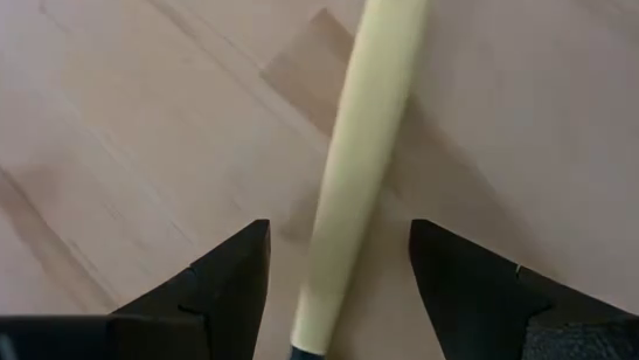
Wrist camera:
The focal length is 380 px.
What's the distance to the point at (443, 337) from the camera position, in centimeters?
8.8 cm.
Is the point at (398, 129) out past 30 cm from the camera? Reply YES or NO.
NO.
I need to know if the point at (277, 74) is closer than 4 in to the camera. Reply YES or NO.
NO.
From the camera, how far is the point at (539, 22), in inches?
4.6 in.
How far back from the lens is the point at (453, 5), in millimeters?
119 mm.
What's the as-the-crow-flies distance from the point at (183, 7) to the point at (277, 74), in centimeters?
4.2 cm.
